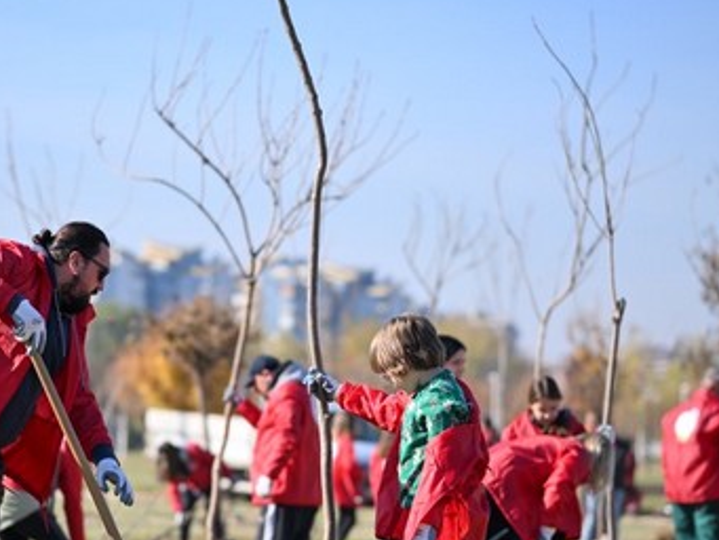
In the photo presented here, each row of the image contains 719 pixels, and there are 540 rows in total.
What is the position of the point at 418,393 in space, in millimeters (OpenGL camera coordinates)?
(260, -545, -7202)

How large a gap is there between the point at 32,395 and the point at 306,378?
3.84 feet

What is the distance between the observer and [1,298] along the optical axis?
643 centimetres

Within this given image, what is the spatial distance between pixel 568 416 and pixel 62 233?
423 cm

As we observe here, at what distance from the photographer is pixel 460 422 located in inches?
278

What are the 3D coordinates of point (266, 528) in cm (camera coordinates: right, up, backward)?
(-70, -197, -1233)

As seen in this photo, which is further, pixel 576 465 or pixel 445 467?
pixel 576 465

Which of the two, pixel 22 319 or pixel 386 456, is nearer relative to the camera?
pixel 22 319

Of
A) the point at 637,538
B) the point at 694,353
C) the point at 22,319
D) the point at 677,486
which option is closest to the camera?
the point at 22,319

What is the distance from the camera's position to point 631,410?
7715cm

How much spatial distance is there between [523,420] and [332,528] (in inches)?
143

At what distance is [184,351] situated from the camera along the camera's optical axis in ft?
126

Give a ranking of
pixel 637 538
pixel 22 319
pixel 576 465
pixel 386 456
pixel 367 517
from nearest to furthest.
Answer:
pixel 22 319
pixel 386 456
pixel 576 465
pixel 637 538
pixel 367 517

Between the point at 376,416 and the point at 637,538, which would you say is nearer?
the point at 376,416

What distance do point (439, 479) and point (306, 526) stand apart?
559cm

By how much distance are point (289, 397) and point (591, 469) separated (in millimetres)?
2769

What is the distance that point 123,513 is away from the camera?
29.3 metres

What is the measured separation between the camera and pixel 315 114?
7.06 meters

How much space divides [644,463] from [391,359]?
2646 inches

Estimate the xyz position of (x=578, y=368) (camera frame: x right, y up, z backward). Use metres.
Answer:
(6.28, -2.82, -47.17)

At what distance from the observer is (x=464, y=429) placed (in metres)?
7.10

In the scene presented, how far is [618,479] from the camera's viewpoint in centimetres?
2275

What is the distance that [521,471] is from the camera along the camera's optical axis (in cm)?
993
